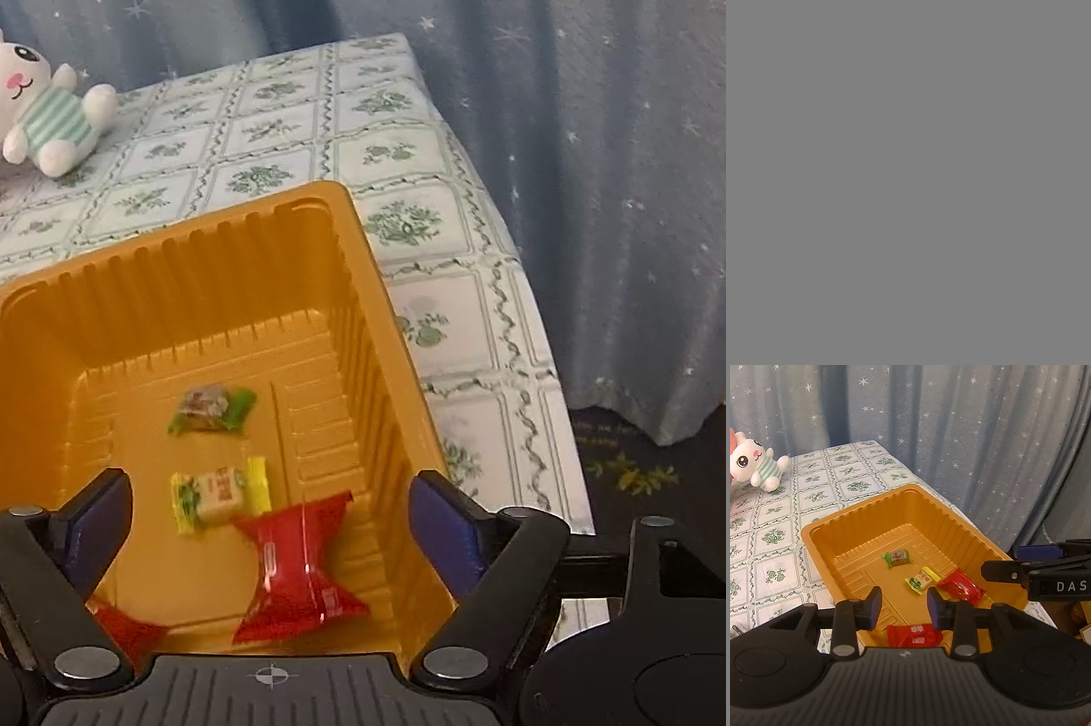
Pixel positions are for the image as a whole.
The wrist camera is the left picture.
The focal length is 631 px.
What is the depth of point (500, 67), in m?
0.701
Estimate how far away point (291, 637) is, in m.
0.225
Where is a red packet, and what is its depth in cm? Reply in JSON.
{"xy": [298, 569], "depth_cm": 21.6}
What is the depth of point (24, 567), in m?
0.076
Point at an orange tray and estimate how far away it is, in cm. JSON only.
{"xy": [378, 288], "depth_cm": 26.3}
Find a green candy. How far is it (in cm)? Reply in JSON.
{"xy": [212, 407], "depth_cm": 30.8}
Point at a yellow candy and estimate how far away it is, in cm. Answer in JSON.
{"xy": [216, 493], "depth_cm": 27.3}
